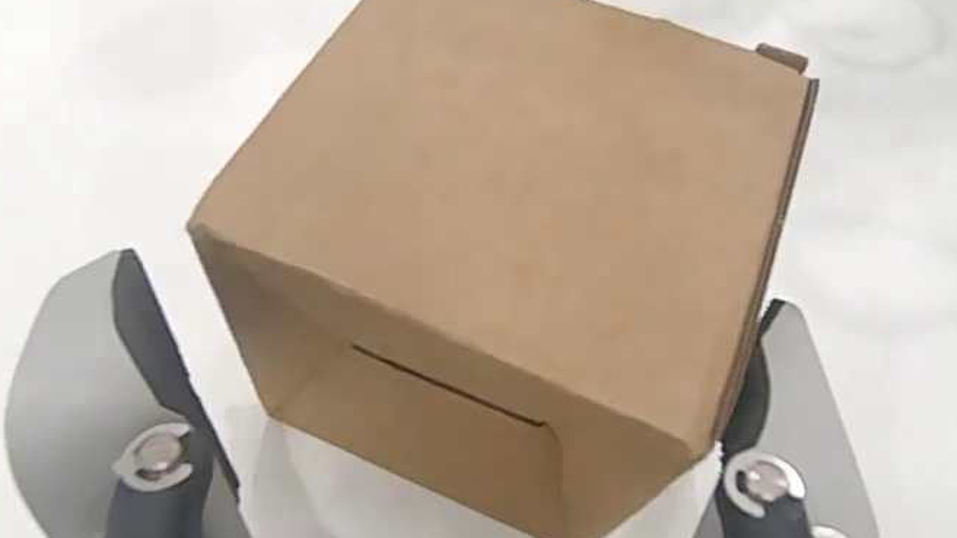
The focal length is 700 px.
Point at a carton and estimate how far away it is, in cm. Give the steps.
Location: (520, 187)
Opposite edges: (262, 122), (751, 336)
Size in the image = √((751 − 262)² + (336 − 122)²) = 534 px
Real size ≈ 8.0 cm
Distance = focal length × real size / size in the image = 700 × 8.0 / 534 = 10.5 cm
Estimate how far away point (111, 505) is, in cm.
7.9
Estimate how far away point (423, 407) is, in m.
0.12
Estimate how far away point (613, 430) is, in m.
0.09
